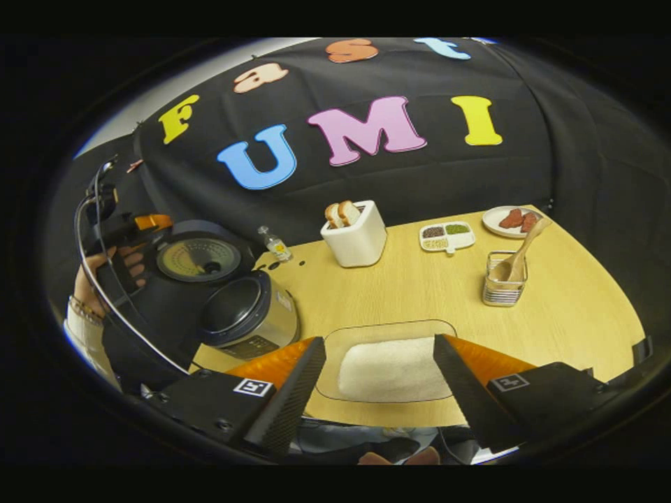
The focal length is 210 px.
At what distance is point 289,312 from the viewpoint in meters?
0.460

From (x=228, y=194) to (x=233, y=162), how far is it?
18.7 cm

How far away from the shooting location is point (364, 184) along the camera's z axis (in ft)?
2.470

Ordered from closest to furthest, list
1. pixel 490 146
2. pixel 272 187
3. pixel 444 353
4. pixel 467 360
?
pixel 467 360 → pixel 444 353 → pixel 490 146 → pixel 272 187

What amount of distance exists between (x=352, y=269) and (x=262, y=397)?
0.583 meters

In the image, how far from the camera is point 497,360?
73 millimetres

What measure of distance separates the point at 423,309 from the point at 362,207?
1.325 ft

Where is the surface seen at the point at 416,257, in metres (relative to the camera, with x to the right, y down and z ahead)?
(0.223, 0.017, 0.560)

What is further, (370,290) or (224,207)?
(224,207)

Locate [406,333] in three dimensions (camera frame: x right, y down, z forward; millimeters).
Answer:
(131, 178, 361)

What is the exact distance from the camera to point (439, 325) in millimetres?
350

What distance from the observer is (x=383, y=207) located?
80.7 centimetres

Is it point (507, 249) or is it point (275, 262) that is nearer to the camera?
point (507, 249)

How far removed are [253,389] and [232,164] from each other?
0.966 meters

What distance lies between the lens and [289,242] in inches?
40.41

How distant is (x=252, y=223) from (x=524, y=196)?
1.262m

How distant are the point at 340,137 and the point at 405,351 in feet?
2.436

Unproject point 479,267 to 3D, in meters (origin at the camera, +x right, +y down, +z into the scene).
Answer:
(0.344, 0.039, 0.422)

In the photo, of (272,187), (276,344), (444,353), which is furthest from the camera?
(272,187)

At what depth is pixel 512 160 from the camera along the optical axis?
19.71 inches

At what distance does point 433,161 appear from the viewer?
2.051ft

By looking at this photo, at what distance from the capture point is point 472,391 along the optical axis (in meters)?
0.059

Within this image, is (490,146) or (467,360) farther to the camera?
(490,146)
